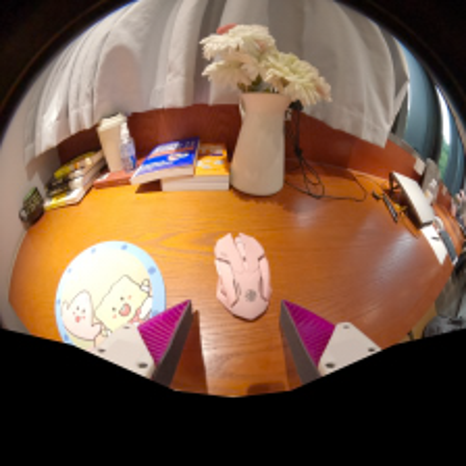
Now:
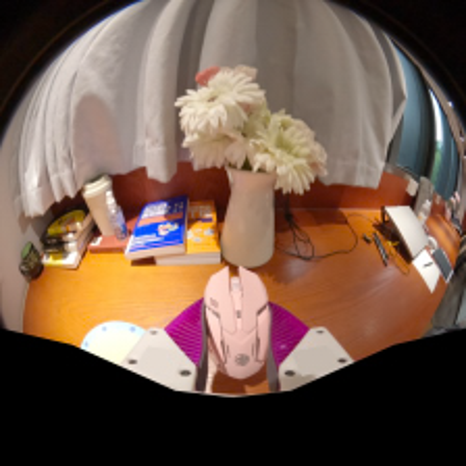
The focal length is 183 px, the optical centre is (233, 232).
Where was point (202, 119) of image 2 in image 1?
[224, 44]
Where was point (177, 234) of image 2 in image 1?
[187, 159]
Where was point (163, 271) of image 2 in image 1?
[168, 196]
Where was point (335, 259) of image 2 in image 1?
[346, 203]
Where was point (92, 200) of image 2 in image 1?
[106, 133]
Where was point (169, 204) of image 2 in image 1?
[181, 143]
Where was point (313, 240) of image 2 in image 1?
[323, 182]
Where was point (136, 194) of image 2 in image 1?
[149, 136]
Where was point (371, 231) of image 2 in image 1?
[380, 192]
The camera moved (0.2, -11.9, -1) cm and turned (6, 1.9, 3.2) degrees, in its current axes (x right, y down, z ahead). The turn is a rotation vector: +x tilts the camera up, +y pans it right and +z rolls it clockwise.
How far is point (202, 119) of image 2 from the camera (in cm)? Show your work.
Match in image 1: (224, 44)
Lens distortion: too large to triangulate
Depth by eye ~ 17.5 cm
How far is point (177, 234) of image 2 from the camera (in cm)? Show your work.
Match in image 1: (187, 159)
Lens distortion: too large to triangulate
Depth by eye ~ 38.8 cm
